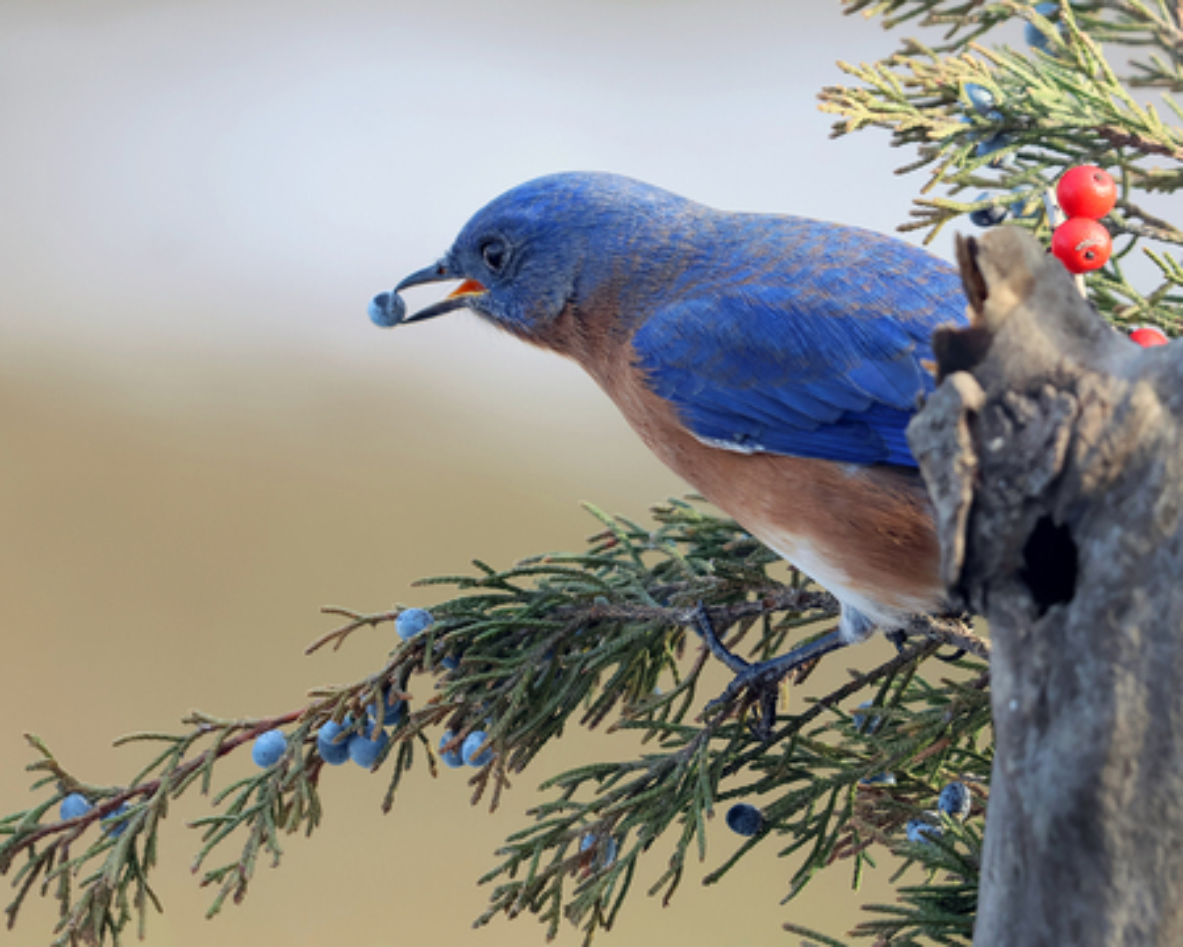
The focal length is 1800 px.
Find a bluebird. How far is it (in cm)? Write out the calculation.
Location: (734, 369)
Edges: (513, 190), (934, 532)
Span in pixels = sqrt((934 - 513)**2 + (532 - 190)**2) = 542 px
Physical span ~ 9.8 cm
Depth = focal length * physical span / span in pixels = 1800 * 9.8 / 542 = 32.5 cm
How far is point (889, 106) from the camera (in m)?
0.317
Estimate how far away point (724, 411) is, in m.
0.322
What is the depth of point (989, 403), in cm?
21.0
